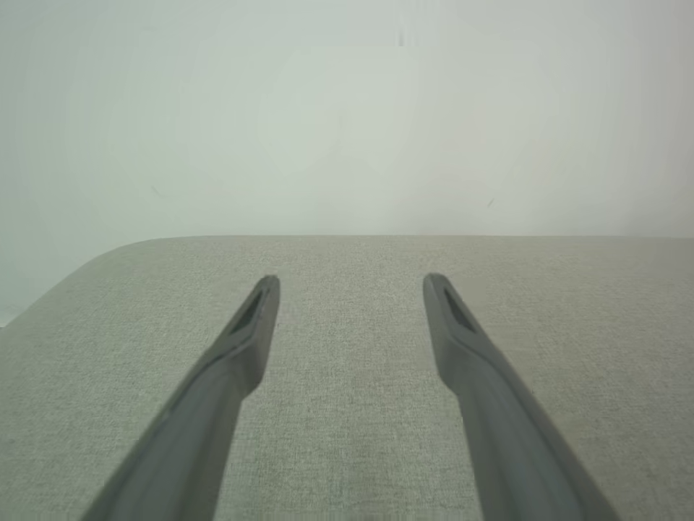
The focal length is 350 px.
The scene depth at pixel (x=274, y=393) is 9.2 inches.
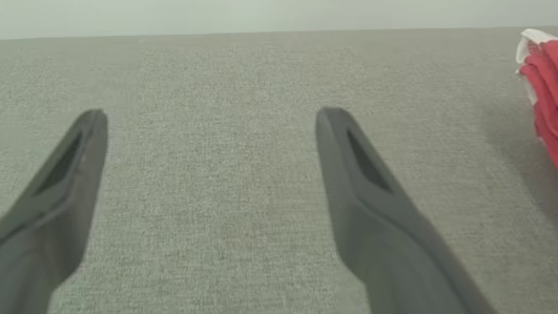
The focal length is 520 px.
The scene depth at pixel (x=33, y=265) is 2.8 inches.
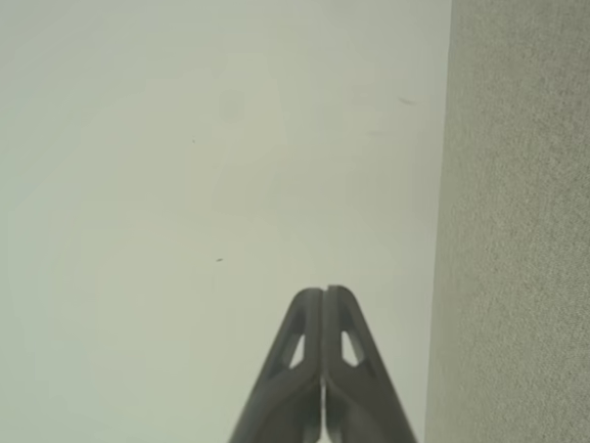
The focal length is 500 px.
The scene depth at pixel (x=132, y=34) is 15.5 inches.
